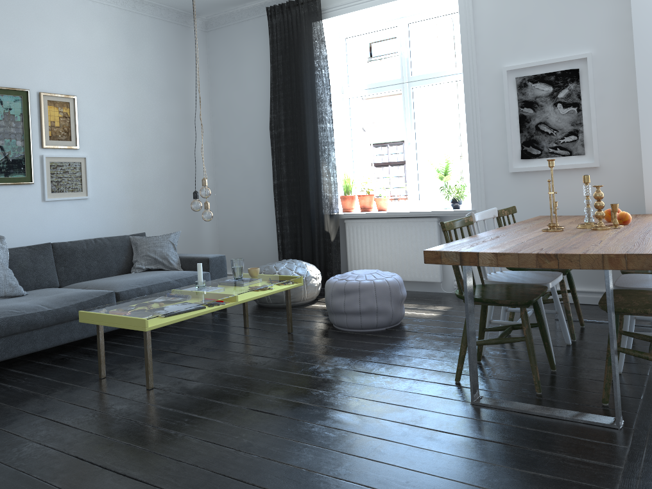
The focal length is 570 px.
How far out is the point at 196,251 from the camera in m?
6.45

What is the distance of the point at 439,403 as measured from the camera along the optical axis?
108 inches

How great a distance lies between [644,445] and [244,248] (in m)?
4.85

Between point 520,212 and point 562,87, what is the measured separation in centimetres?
107

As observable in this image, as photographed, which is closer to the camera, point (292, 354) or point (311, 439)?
point (311, 439)

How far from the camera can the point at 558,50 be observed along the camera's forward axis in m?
4.39

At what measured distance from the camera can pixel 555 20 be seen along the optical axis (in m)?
4.38

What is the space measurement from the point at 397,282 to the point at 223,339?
4.31 ft

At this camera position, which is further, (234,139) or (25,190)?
(234,139)

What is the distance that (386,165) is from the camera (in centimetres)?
592

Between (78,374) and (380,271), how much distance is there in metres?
2.14

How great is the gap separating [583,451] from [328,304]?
7.39 ft

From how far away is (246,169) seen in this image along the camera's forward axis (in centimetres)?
637

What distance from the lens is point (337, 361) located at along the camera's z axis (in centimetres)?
346

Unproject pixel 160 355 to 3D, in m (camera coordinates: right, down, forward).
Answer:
(-1.08, 0.72, 3.81)

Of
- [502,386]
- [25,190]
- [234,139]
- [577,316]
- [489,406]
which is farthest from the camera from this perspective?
[234,139]

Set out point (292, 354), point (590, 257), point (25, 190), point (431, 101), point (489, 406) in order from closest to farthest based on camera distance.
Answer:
point (590, 257) < point (489, 406) < point (292, 354) < point (25, 190) < point (431, 101)

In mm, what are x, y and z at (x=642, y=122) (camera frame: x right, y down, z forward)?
(2265, -868, 3979)

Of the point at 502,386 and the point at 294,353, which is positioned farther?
the point at 294,353

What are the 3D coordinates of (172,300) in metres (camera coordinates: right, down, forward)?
(-2.62, 0.94, 9.85)

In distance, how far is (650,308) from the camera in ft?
7.97

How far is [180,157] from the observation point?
20.4 feet

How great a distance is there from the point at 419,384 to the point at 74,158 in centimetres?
384
